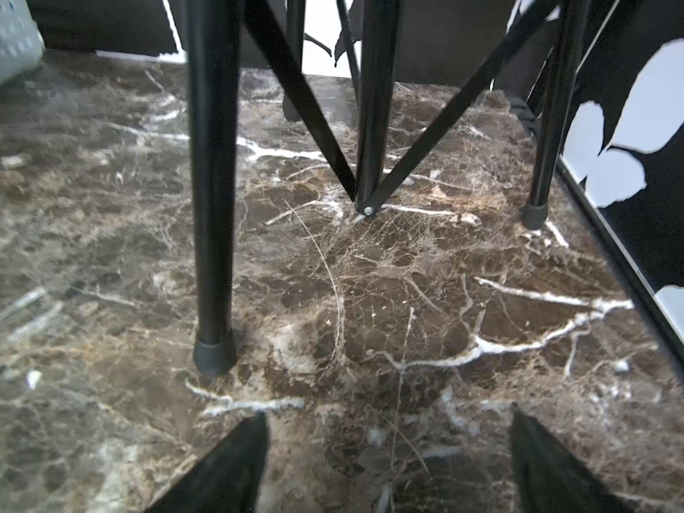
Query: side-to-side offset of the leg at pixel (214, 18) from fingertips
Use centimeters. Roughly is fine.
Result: left by 5
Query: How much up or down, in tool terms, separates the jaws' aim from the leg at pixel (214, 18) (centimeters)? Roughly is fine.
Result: up by 11
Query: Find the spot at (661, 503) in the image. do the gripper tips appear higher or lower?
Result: higher
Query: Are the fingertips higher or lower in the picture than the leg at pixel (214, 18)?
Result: lower
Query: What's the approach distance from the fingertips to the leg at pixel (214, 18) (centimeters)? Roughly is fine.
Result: 3
